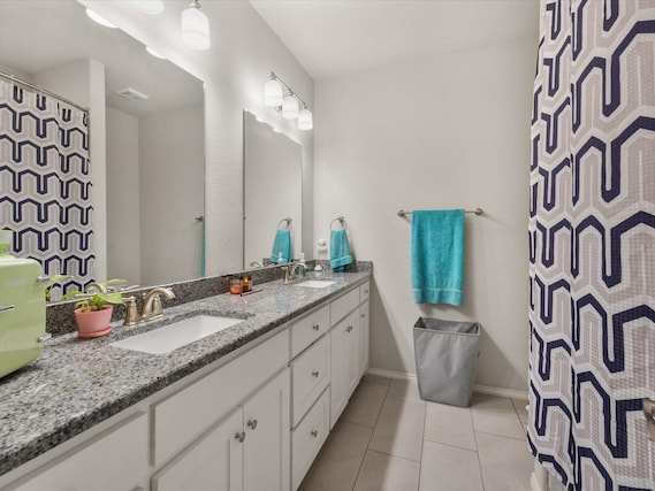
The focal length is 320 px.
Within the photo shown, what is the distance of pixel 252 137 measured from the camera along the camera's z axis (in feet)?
6.46

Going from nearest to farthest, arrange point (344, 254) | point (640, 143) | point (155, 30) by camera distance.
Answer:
point (640, 143) → point (155, 30) → point (344, 254)

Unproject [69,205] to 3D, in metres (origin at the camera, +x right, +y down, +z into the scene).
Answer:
(-0.82, -0.13, 1.04)

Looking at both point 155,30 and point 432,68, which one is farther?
point 432,68

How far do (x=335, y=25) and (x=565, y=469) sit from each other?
2.49m

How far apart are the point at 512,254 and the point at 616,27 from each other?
1.73m

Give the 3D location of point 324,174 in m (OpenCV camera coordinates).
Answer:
(-0.03, -0.61, 2.73)

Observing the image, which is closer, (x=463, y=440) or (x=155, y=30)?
(x=155, y=30)

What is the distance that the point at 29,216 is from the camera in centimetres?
94

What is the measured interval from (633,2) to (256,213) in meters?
1.76

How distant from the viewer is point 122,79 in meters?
1.21

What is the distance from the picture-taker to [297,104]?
2.26 meters

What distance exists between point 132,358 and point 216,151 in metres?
1.17

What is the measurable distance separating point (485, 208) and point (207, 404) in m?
2.14

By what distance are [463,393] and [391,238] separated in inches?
46.4

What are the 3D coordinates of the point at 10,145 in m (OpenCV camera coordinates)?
(-0.88, -0.28, 0.91)

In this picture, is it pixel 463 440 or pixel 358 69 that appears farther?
pixel 358 69

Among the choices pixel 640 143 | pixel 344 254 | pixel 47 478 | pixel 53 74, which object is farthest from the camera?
pixel 344 254

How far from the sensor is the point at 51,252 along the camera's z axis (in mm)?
994

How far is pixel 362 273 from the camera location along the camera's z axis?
253cm

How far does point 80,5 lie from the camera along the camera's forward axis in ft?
3.54

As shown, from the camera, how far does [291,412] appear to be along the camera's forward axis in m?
1.28

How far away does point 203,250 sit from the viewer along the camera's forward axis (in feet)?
5.16
